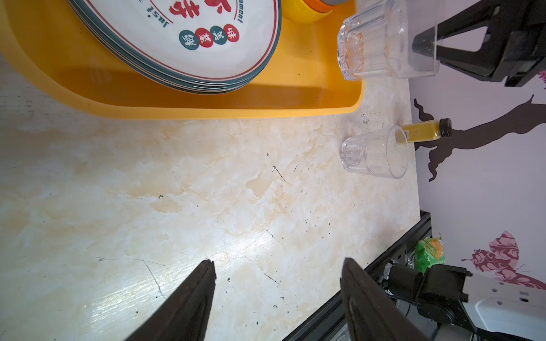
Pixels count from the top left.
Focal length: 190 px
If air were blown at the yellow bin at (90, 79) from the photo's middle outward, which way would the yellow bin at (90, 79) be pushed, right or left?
left
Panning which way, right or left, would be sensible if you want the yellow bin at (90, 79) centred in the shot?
left
